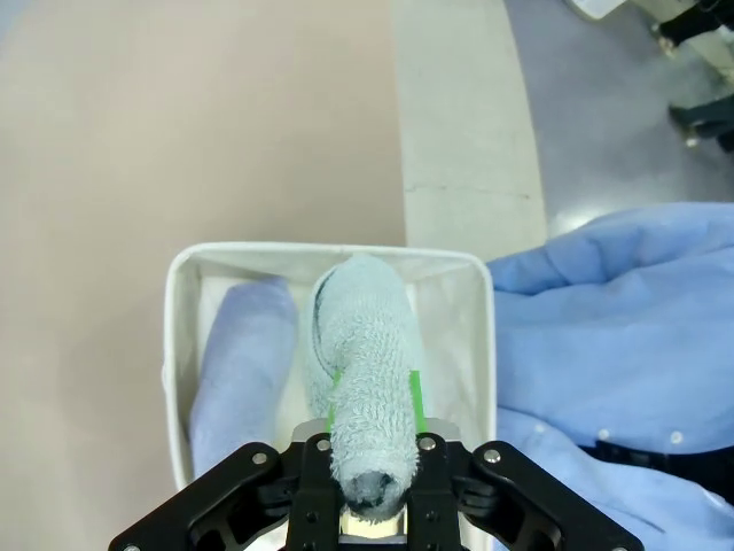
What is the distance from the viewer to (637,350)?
13.42 inches

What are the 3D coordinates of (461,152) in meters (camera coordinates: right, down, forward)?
(0.375, -0.535, 1.583)

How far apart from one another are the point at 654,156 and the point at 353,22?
2.506 metres

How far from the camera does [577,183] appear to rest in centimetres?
182.3

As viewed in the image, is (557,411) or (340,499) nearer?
(340,499)

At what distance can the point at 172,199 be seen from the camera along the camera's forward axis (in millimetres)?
418

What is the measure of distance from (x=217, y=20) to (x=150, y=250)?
31.8cm

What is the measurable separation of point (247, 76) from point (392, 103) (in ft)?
0.629

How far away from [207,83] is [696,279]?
0.579 meters

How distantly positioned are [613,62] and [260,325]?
2843 millimetres

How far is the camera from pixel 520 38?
180.3 centimetres

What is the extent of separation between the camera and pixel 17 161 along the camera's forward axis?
354 millimetres

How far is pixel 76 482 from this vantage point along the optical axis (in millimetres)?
351

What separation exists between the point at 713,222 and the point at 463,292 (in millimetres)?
285

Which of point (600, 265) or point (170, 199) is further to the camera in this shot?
point (600, 265)

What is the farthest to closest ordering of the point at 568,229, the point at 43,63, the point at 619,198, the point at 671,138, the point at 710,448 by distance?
1. the point at 671,138
2. the point at 619,198
3. the point at 568,229
4. the point at 43,63
5. the point at 710,448

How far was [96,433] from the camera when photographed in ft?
1.207

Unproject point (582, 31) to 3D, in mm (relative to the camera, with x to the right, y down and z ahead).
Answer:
(1350, -1601, 2029)

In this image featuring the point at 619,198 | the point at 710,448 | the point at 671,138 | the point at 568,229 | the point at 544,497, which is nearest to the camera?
the point at 544,497

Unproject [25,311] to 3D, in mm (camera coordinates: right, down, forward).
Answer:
(-381, 29, 352)

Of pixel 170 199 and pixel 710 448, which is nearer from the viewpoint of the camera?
pixel 710 448

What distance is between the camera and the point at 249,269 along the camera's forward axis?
37.8cm

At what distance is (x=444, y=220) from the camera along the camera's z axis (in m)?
1.527
